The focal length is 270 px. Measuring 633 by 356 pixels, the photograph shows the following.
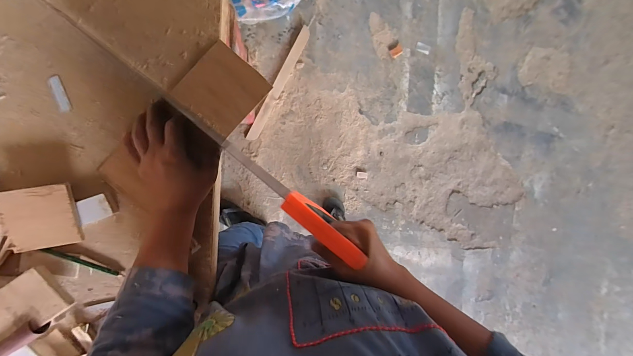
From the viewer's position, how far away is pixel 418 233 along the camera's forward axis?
130.9 centimetres

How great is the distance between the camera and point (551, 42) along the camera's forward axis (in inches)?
51.48

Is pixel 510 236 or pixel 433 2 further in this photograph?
pixel 510 236

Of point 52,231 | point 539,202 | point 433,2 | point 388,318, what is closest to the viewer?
point 388,318

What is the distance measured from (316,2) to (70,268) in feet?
4.015

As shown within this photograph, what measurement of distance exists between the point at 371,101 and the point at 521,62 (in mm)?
769

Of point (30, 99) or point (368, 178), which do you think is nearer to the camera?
point (30, 99)

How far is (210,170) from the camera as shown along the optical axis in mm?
382

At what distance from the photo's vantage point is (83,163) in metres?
0.383

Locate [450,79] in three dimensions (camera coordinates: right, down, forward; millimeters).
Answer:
(613, -450, 1244)

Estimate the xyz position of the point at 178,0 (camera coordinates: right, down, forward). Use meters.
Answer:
(-0.196, -0.253, 0.388)

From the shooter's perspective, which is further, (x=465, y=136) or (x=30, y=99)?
(x=465, y=136)

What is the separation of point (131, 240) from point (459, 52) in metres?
1.418

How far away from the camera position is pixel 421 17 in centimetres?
121.3

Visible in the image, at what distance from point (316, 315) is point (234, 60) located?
1.171 ft

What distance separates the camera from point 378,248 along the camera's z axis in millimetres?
337

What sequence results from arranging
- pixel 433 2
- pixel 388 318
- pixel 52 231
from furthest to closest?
pixel 433 2 → pixel 52 231 → pixel 388 318

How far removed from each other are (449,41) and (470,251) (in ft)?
3.316

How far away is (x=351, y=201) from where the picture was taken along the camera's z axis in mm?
1245

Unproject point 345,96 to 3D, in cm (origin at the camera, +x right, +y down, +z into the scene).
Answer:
(12.8, -36.0, 120.1)

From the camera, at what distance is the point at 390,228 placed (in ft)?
4.201

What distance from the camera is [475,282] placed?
140.6 cm

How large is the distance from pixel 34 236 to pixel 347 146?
3.417 ft
